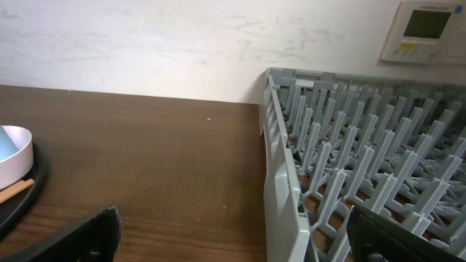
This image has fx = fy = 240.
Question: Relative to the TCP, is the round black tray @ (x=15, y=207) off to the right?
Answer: no

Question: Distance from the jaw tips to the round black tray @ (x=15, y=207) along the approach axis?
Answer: Close to 15.1 cm.

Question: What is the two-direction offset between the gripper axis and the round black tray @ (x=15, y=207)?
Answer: It's 26.8 cm left and 13.6 cm down in the gripper's frame.

